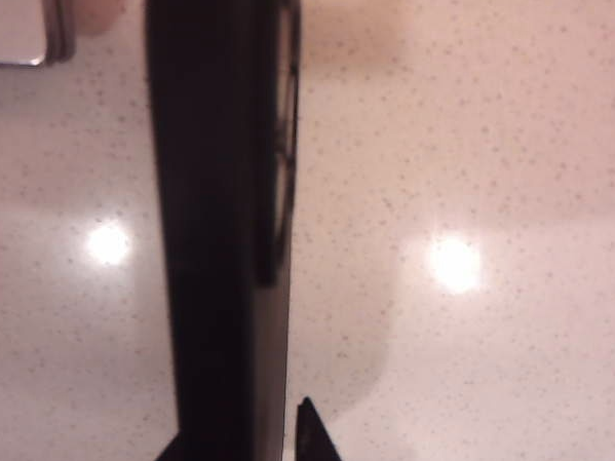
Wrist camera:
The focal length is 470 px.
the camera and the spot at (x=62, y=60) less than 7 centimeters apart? no
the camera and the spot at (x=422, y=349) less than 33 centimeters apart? yes
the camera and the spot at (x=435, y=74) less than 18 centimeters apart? yes
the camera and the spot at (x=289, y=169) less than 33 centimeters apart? yes
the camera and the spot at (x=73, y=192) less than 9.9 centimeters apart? no
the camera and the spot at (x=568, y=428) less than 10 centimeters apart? no
